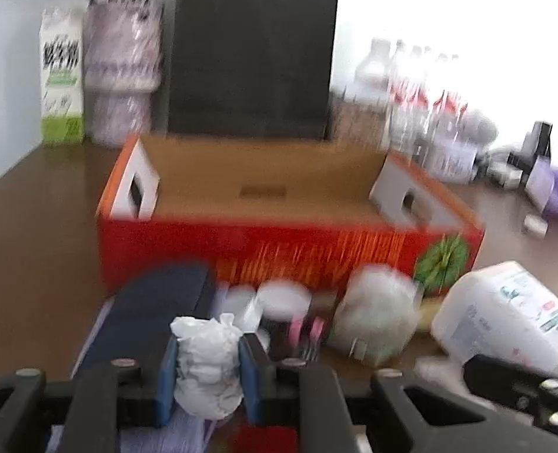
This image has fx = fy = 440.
Camera-wise, the milk carton located at 63,78 or the dark case located at 150,313, which is closer? The dark case
Need depth of the open red cardboard box located at 285,248 from the camera. Approx. 336 mm
Tell me: the black paper bag located at 253,46 or the spot at 234,261, which is nearer the camera? The spot at 234,261
Tell me how far it is between the black paper bag located at 253,46 and the open red cardboard box located at 285,248. Approx. 442 mm
Give me the range from the camera to the crumpled white paper wad located at 206,366. Approx. 130 mm
Give me the range from the camera to the spot at 9,140. Approx. 755 mm
Report the depth value at the spot at 85,448. Approx. 60 mm
